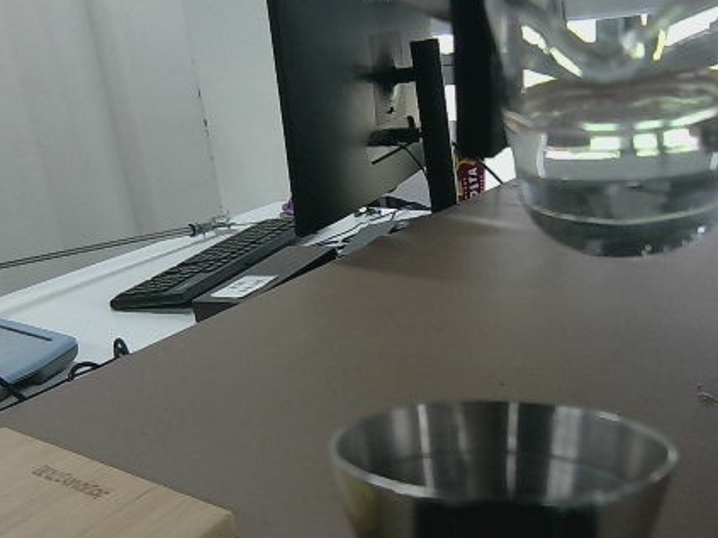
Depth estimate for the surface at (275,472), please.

50.4 cm

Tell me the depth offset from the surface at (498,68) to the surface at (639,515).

9.3 cm

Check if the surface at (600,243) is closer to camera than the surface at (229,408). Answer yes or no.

yes

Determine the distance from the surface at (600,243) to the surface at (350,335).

58.1 cm

